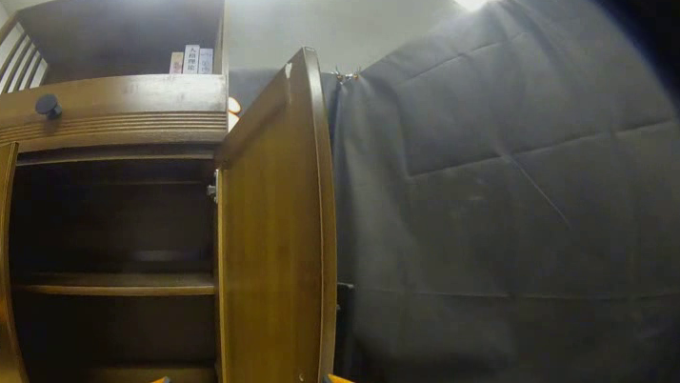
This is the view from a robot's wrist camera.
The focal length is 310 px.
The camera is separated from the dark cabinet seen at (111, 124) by 35.0 cm.
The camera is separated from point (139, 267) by 58.2 cm.
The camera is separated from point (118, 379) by 41.2 cm.
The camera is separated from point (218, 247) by 38.3 cm.
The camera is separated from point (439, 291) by 73.8 cm.
